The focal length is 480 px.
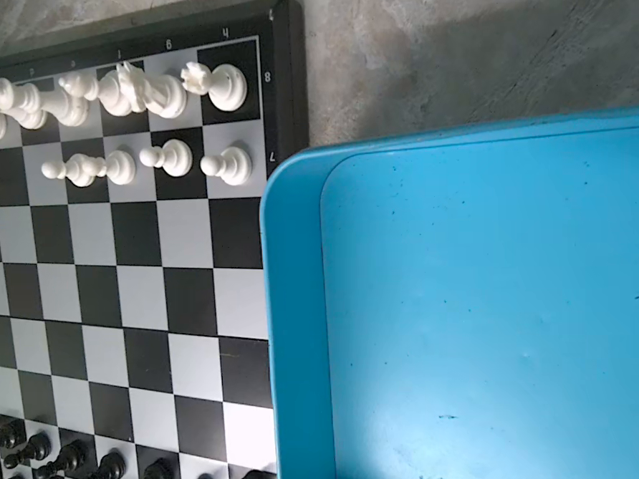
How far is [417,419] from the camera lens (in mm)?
216

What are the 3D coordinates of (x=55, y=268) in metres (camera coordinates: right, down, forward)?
(-0.153, 0.017, 0.285)

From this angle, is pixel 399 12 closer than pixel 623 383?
No

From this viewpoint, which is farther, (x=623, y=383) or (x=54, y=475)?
(x=54, y=475)

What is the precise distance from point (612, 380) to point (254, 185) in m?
0.17

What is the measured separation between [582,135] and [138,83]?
0.18 m

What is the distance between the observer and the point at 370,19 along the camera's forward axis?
0.21 meters

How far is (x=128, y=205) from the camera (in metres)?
0.26

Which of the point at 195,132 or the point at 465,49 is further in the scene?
the point at 195,132

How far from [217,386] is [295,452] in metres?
0.07

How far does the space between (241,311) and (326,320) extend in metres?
0.04

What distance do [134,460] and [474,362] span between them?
20.0 cm

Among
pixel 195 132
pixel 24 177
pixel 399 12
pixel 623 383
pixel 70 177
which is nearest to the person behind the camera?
pixel 623 383

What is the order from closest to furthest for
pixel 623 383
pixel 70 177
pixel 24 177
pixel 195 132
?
pixel 623 383 → pixel 195 132 → pixel 70 177 → pixel 24 177

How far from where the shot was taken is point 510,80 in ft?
0.63

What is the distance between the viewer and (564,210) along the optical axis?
0.606 ft

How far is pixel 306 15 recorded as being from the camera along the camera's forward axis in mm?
224

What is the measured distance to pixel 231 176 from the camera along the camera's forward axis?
0.22 m

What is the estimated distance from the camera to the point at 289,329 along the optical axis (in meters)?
0.19

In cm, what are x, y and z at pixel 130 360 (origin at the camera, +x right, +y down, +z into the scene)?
(-10.5, 6.4, 26.7)

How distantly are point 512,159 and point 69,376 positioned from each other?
26.8 cm

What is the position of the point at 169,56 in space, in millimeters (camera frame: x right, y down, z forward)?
(-70, -80, 236)

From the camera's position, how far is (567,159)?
183 millimetres
